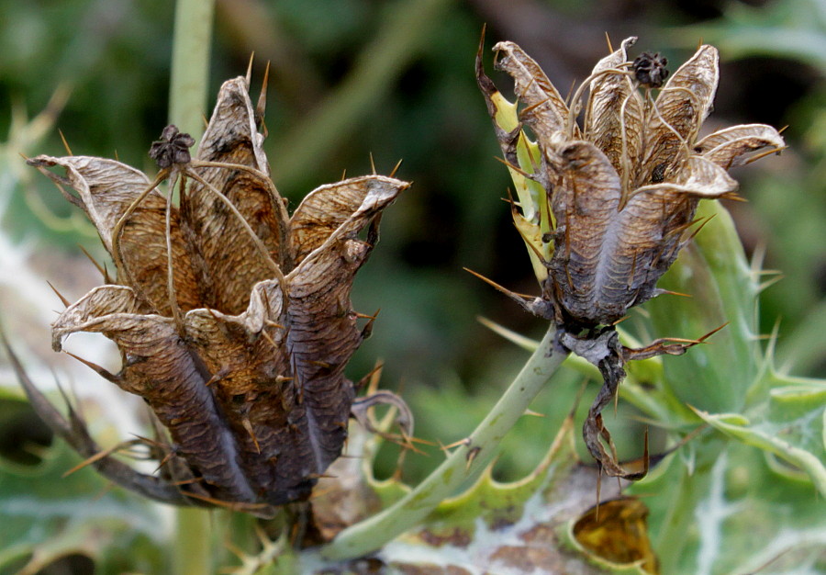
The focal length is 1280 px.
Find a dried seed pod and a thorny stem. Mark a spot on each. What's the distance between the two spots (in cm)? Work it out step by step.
Dried seed pod: at (612, 195), depth ≈ 9.8 cm
Thorny stem: at (453, 462), depth ≈ 11.2 cm
Offset in the image plane ≈ 2.5 cm
Depth offset = 11.2 - 9.8 = 1.4 cm
Straight-line distance = √(offset in the image plane² + depth offset²) = √(2.5² + 1.4²) = 2.9 cm
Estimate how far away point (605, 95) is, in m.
0.107
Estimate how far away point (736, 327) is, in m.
0.128
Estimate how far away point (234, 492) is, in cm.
11.5
